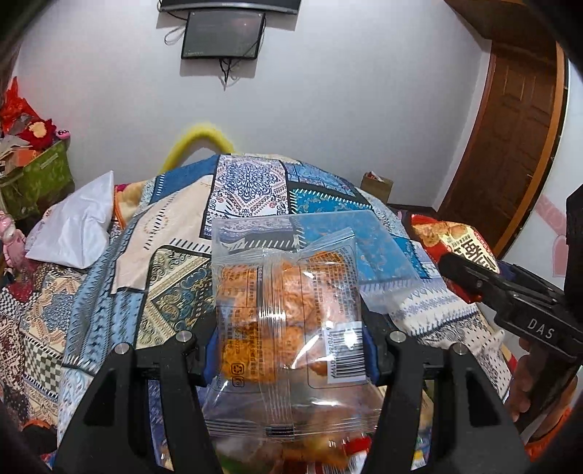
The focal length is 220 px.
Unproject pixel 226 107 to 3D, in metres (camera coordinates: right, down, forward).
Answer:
(-0.358, -0.704, 1.052)

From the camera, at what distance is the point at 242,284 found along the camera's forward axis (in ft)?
0.336

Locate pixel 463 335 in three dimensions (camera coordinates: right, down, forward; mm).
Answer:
(283, 165, 262)

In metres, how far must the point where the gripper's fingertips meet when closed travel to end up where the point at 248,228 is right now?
0.273

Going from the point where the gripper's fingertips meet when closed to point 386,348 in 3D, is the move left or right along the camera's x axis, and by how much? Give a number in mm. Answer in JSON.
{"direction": "right", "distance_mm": 36}

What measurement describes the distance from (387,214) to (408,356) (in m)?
0.550

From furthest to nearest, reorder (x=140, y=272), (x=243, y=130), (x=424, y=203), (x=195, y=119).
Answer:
1. (x=424, y=203)
2. (x=243, y=130)
3. (x=195, y=119)
4. (x=140, y=272)

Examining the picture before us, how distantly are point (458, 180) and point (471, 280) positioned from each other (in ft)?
7.061

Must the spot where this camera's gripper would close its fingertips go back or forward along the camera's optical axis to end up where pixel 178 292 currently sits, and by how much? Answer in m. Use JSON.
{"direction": "forward", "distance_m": 0.161}

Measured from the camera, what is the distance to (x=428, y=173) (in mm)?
1699

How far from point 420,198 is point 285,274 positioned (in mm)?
2187

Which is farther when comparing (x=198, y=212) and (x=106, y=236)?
(x=106, y=236)

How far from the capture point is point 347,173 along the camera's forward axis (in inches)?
59.99

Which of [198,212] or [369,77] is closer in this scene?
[198,212]

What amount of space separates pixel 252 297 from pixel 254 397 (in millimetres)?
47

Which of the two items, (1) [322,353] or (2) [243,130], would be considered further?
(2) [243,130]

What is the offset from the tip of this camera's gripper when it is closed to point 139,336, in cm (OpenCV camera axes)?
(-18.8, 9.0, 7.9)

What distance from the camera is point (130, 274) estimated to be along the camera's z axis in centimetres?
27.3

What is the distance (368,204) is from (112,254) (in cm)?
60.8

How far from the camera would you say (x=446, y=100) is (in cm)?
123.5

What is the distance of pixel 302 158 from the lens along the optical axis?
1.372 meters

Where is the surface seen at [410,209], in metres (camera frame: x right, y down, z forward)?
(1.136, -0.253, 1.929)

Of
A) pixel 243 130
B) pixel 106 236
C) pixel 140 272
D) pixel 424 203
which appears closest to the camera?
pixel 140 272

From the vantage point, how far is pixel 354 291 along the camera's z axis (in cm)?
9.8

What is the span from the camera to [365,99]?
118.0 centimetres

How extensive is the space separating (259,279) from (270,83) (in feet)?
4.121

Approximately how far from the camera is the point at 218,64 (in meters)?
0.873
